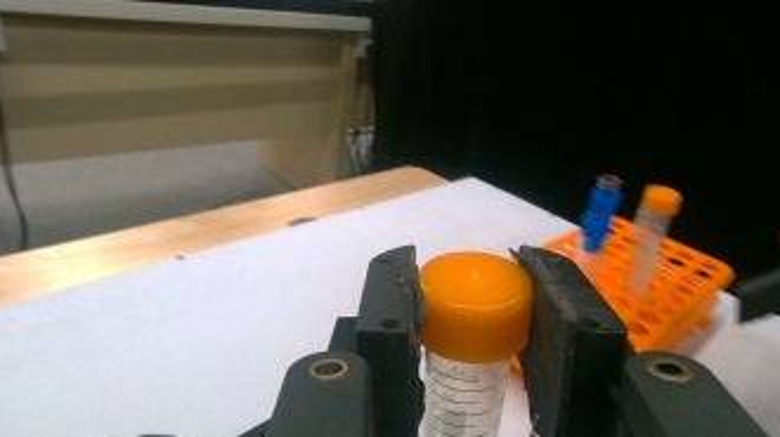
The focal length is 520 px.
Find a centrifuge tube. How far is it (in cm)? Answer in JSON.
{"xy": [658, 211], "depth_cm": 33.8}
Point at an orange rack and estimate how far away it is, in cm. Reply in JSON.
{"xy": [665, 315], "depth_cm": 36.3}
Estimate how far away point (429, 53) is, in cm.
142.3
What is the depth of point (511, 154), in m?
1.370
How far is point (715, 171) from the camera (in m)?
0.983
